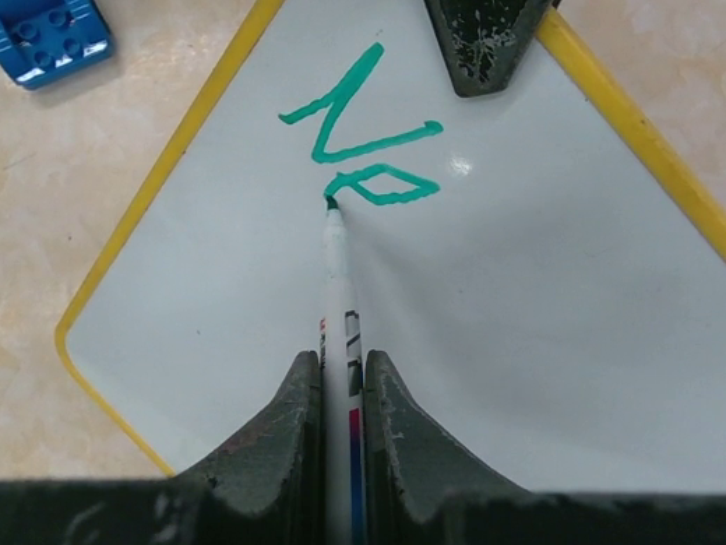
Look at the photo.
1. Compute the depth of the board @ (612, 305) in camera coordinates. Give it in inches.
6.2
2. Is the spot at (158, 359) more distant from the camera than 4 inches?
Yes.
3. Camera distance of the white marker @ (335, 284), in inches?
6.1
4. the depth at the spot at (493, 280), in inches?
6.7
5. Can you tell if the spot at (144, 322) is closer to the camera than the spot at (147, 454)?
Yes.
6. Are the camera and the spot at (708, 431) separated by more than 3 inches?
Yes.
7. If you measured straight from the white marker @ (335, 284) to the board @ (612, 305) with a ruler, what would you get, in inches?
2.8
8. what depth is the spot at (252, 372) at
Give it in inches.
9.4
